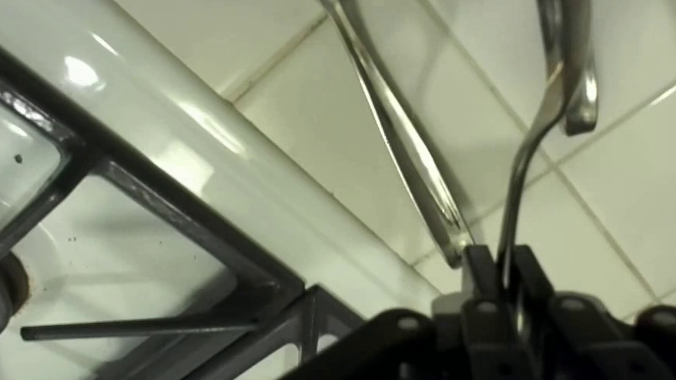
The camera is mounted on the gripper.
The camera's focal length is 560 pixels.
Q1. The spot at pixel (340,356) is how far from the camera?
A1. The camera is 0.107 m from the spot at pixel (340,356).

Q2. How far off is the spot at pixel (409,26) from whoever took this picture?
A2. It's roughly 0.210 m from the lens.

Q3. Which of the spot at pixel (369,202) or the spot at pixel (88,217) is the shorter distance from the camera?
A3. The spot at pixel (369,202), it seems.

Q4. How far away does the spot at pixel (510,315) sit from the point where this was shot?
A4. It's 0.120 m away.

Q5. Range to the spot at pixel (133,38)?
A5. 0.216 m, roughly.

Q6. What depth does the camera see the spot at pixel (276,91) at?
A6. It's roughly 0.225 m from the lens.

